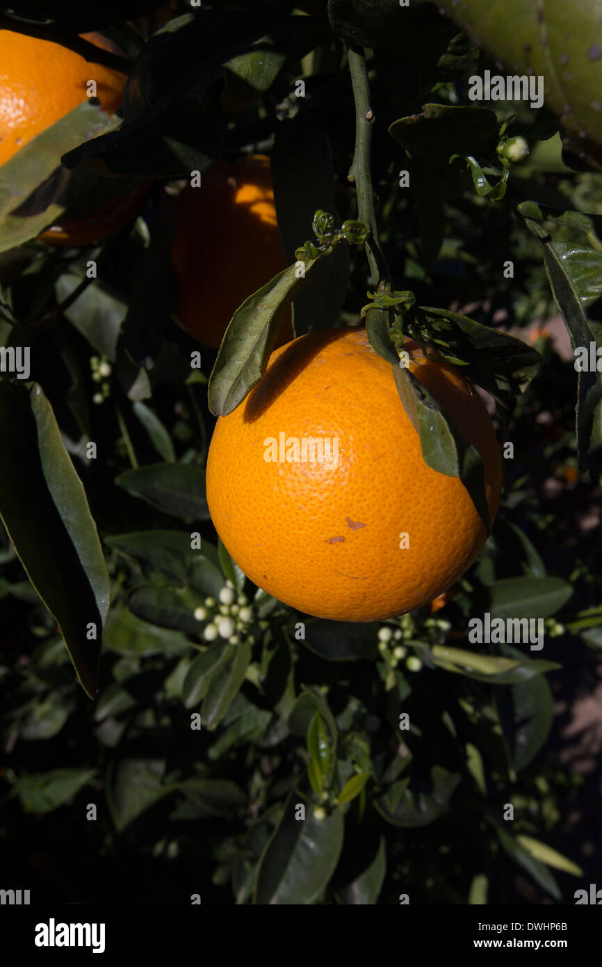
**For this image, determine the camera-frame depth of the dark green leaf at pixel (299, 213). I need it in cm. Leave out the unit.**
23.9

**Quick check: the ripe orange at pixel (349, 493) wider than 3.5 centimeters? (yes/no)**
yes

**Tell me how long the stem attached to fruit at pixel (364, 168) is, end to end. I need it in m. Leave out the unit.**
0.061

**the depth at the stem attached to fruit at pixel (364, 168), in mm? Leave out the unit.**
211

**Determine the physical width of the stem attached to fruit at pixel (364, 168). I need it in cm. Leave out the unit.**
0.5

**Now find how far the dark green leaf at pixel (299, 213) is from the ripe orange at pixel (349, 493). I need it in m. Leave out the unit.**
0.084

